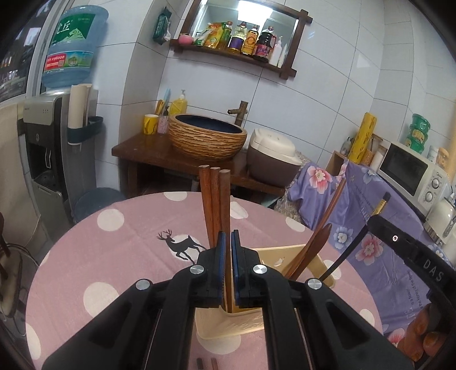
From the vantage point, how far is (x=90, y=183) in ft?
2.406

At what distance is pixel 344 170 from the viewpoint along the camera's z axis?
0.924 meters

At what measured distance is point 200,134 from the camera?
648mm

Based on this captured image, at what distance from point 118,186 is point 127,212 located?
560 millimetres

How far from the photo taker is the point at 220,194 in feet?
0.433

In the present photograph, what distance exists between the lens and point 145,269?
26.6 centimetres

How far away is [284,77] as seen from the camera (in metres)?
0.851

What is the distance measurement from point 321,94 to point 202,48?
31.52 inches

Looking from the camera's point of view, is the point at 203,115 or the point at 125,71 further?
the point at 203,115

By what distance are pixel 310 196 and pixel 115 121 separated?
37.10 inches

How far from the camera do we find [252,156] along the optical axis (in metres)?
0.688

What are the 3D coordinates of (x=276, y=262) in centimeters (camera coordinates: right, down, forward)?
(6.0, 9.1, 20.2)

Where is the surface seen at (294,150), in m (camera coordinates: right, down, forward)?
(0.262, -0.160, 0.646)

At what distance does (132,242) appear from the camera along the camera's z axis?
303 mm

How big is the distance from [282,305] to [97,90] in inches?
37.04

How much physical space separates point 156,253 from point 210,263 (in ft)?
0.865

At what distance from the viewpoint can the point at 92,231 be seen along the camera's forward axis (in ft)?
0.921

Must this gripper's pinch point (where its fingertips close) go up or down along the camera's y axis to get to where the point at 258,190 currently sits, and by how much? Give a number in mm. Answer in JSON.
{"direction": "up", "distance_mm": 38}

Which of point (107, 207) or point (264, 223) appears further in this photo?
point (264, 223)

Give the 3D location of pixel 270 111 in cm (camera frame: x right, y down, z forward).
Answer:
(26.5, -50.1, 98.9)

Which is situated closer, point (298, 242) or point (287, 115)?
point (298, 242)

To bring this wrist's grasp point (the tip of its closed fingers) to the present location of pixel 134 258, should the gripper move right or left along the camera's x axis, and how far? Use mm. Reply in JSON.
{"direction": "left", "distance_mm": 175}

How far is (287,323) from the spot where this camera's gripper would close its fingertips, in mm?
88

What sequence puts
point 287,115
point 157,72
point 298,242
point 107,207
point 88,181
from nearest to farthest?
1. point 107,207
2. point 298,242
3. point 88,181
4. point 157,72
5. point 287,115

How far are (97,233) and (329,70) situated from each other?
140.6 centimetres

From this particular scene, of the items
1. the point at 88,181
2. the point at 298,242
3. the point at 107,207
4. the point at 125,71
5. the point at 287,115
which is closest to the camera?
the point at 107,207

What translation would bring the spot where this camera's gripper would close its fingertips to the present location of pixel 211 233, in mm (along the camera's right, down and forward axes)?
(-14, 2, 15)
